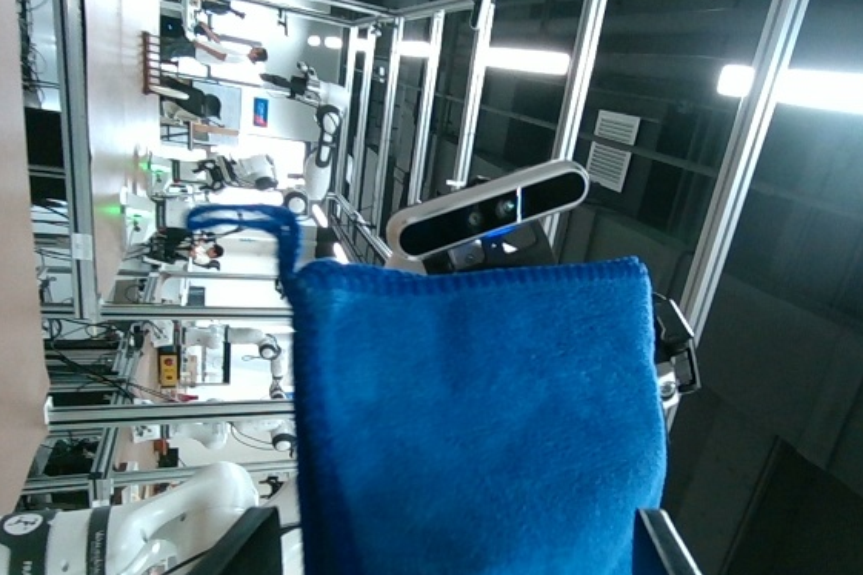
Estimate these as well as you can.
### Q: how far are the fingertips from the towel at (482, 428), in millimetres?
38 millimetres

